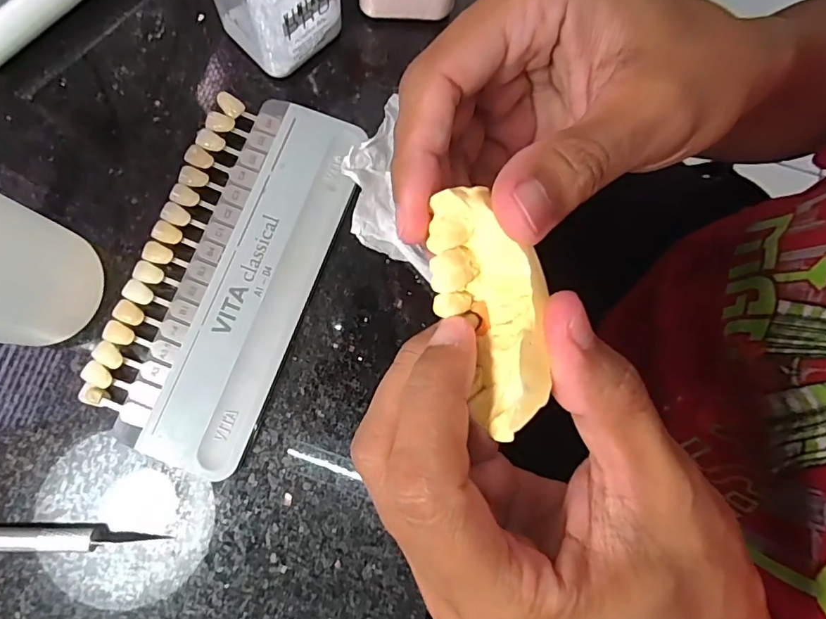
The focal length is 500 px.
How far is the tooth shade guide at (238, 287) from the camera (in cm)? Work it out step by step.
Endpoints: (299, 104), (144, 454)
Physical size ~ 15.1 cm
Size in the image = sqrt((299 - 144)**2 + (454 - 104)**2) = 383 px
Depth = focal length * physical size / size in the image = 500 * 15.1 / 383 = 19.7 cm
